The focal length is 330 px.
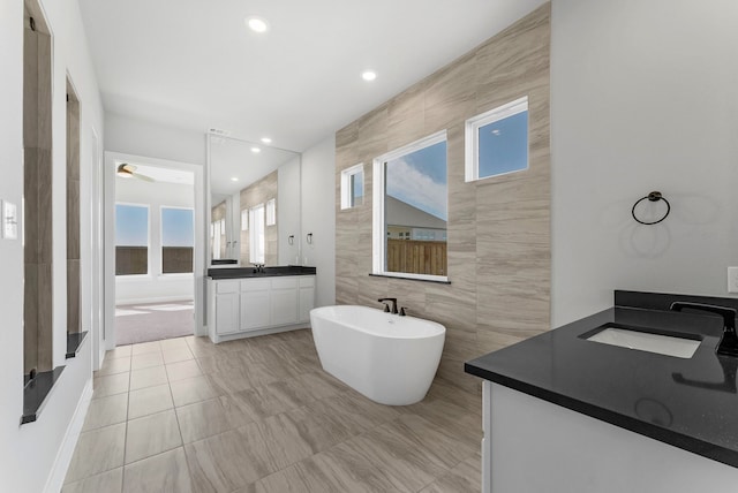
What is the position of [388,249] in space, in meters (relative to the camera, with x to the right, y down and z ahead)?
(0.22, 0.03, 3.83)

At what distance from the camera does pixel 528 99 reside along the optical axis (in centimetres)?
228

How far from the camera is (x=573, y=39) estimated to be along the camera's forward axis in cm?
202

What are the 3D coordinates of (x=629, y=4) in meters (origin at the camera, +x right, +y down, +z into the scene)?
(1.44, -1.35, 1.81)

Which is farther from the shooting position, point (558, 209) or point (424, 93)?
point (424, 93)

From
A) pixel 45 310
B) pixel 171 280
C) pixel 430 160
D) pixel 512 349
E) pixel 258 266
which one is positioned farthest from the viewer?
pixel 171 280

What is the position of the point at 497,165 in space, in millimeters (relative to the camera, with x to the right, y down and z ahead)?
(1038, -656, 2625)

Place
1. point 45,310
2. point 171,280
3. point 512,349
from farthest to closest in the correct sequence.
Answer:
point 171,280 > point 45,310 > point 512,349

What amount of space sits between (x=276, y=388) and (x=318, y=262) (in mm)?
2282

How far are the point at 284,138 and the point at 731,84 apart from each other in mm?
4411

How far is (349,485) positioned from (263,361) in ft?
6.92

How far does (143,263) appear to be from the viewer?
6.89 m

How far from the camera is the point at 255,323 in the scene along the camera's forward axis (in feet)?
14.5

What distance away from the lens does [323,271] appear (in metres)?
4.72

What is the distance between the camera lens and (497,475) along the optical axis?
0.86 metres

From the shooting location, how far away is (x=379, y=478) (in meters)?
1.69

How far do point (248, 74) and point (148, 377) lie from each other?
2.97 metres

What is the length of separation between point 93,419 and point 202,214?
2.73 meters

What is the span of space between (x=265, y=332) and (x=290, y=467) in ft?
9.75

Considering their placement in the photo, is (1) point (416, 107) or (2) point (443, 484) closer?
(2) point (443, 484)

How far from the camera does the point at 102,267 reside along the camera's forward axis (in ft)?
12.2

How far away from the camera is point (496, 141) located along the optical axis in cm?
265
